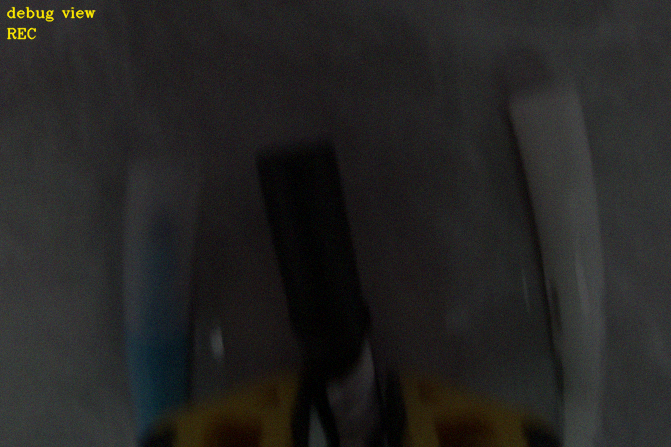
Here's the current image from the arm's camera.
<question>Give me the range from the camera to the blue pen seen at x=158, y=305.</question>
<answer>7.7 cm.</answer>
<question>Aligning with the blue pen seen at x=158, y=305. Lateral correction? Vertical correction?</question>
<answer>Left 4.3 cm, then up 2.6 cm.</answer>
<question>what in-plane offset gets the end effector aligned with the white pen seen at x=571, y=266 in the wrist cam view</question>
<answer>Right 4.5 cm, then up 3.1 cm.</answer>
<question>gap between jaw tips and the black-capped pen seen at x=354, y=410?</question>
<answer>1.1 cm.</answer>
